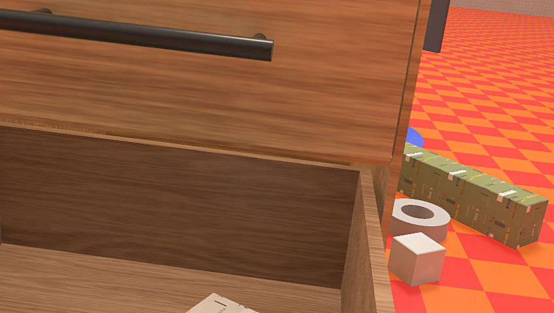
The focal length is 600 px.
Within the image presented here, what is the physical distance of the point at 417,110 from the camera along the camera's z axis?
105.2cm

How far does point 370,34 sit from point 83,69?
16.3 cm

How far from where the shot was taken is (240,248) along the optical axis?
44.5cm

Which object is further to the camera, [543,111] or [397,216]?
[543,111]

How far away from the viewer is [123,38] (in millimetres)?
297

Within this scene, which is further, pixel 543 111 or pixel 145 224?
pixel 543 111

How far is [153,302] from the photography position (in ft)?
1.341

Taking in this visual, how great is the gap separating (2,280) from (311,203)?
0.222 m

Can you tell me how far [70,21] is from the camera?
0.977ft

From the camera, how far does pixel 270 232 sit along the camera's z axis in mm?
439

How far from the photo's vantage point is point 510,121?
3.428ft

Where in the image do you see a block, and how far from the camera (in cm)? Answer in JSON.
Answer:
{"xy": [416, 259], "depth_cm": 47.0}

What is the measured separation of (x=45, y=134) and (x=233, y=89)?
0.171 m

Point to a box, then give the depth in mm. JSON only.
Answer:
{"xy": [472, 197], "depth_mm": 594}

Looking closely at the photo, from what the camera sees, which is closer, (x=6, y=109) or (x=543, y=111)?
(x=6, y=109)

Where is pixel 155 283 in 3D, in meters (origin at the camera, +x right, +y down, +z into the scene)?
(-0.087, 0.092, 0.430)

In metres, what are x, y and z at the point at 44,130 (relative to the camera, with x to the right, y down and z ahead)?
(-0.167, -0.019, 0.429)

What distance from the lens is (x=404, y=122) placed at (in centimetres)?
34.6

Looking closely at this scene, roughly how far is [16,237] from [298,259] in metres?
0.218
